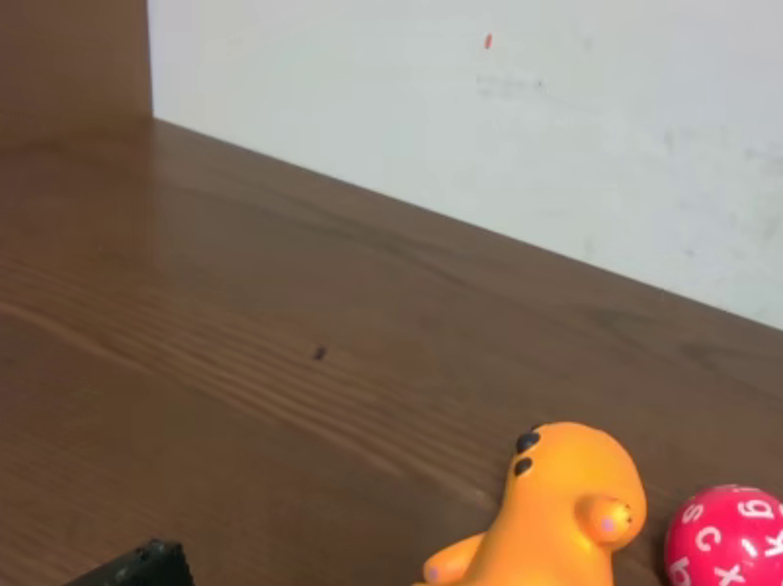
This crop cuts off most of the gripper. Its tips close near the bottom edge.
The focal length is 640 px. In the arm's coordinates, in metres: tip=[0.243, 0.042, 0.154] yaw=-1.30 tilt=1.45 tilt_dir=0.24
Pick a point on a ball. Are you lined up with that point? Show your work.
Ball: at (739, 540)
Where the gripper would land if it went straight down: below the image
Offset right in the image ≈ 0.146 m
Offset up in the image ≈ 0.129 m
Image right, in the arm's axes = (cos(yaw), sin(yaw)) = (cos(-1.30), sin(-1.30)) = (0.267, -0.964)
Image up, in the arm's axes = (-sin(yaw), cos(yaw)) = (0.964, 0.267)
Move = offset right × image right + offset up × image up = 0.146 × (0.267, -0.964) + 0.129 × (0.964, 0.267) = (0.163, -0.106) m
New position = tip + move = (0.243, 0.042) + (0.163, -0.106) = (0.406, -0.064) m
Distance to move = √(0.163² + (-0.106)²) = 0.194 m
Lined up (within 0.02 m)? 0.194 ≥ 0.02, so no
